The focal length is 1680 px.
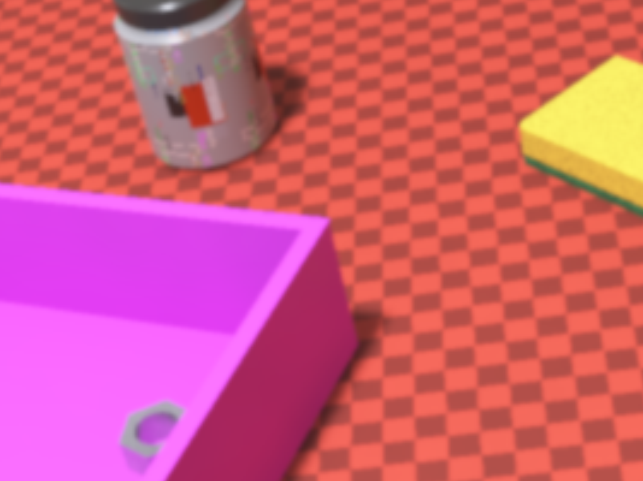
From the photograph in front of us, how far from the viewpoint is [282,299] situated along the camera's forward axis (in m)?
0.717

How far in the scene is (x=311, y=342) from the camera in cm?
74.8

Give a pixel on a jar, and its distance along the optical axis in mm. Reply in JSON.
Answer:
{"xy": [193, 56], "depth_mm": 886}

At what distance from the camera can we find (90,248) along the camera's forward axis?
2.675ft

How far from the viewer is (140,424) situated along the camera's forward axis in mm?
753

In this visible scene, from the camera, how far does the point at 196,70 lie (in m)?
0.892

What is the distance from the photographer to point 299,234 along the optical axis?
74.6cm

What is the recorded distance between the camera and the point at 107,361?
81.6cm
